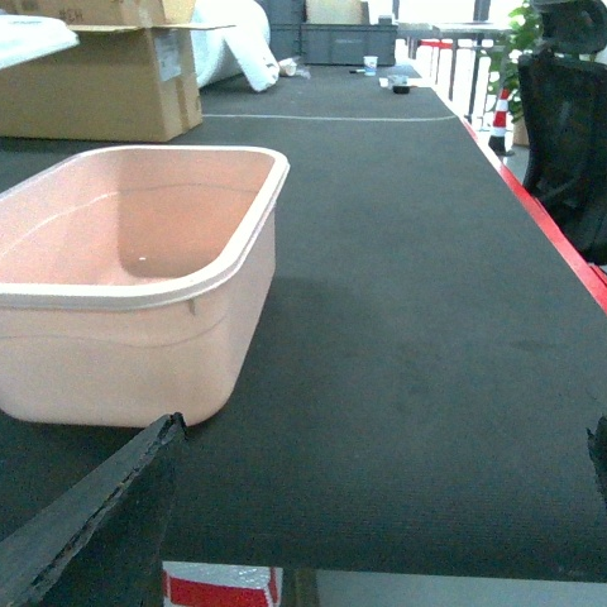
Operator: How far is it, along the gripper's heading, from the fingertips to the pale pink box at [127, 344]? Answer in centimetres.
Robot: approx. 20.0 cm
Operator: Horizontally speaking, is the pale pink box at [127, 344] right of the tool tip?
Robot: no
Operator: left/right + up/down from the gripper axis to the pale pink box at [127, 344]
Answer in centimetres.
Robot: left by 15.1 cm, then down by 11.3 cm
